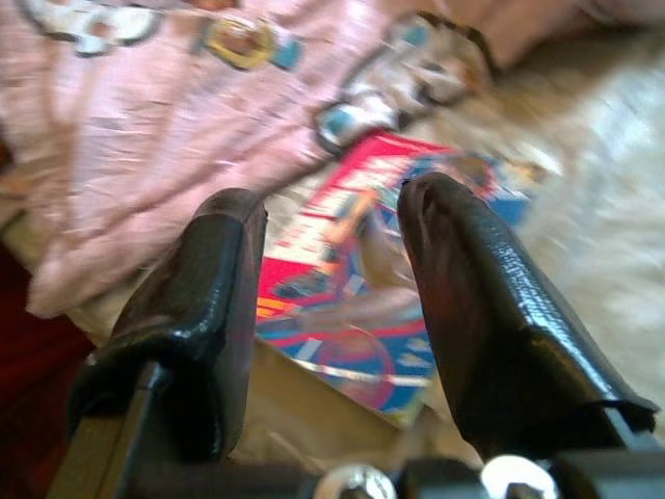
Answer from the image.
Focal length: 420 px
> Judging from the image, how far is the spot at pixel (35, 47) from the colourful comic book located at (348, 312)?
0.449 m.
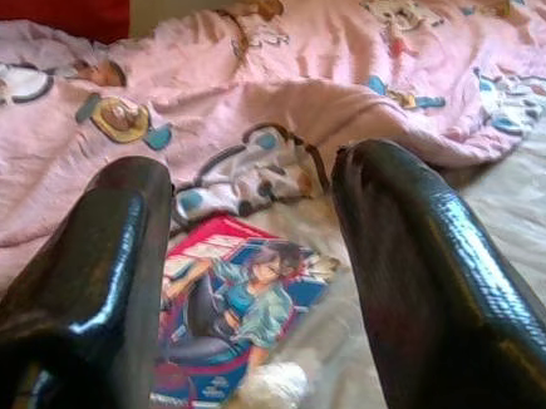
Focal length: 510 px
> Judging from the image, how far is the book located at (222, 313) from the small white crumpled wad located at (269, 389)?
0.103 m.
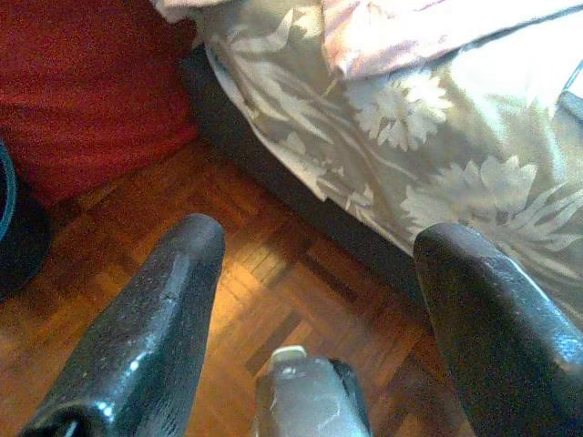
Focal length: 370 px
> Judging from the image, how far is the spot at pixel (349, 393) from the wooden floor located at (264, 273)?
0.448 m.
